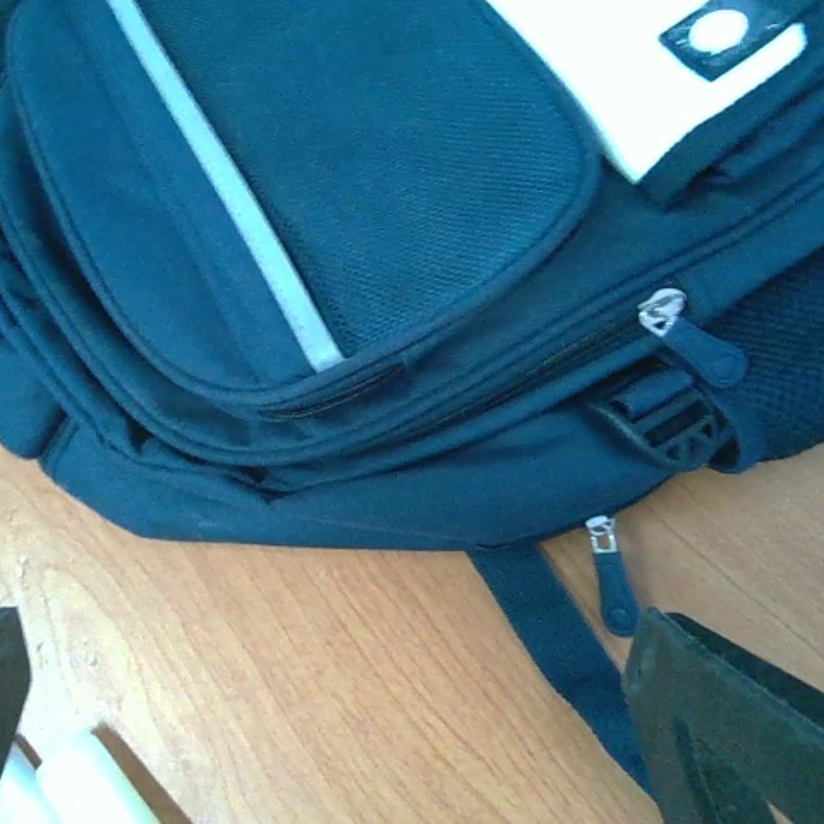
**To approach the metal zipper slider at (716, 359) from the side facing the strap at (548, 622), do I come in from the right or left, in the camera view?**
Left

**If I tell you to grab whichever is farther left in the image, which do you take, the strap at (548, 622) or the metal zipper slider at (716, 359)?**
The strap

